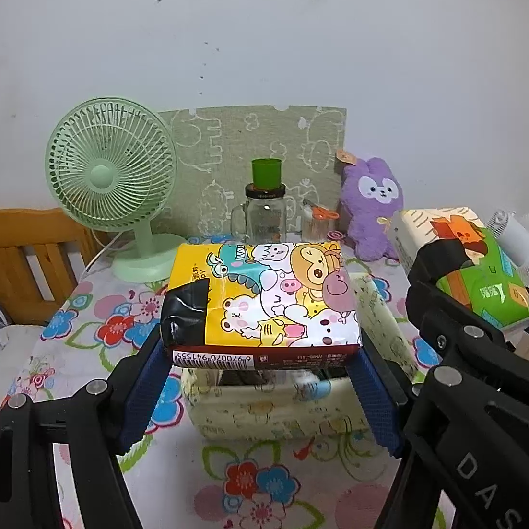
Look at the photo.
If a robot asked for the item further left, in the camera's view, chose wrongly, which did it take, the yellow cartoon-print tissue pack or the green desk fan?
The yellow cartoon-print tissue pack.
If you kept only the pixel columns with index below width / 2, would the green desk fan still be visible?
Yes.
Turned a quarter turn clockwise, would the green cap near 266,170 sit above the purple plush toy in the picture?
Yes.
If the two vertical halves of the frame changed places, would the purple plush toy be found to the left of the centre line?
Yes.
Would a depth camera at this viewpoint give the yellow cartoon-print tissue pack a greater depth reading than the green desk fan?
No.
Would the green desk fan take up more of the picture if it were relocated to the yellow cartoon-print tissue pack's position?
Yes.
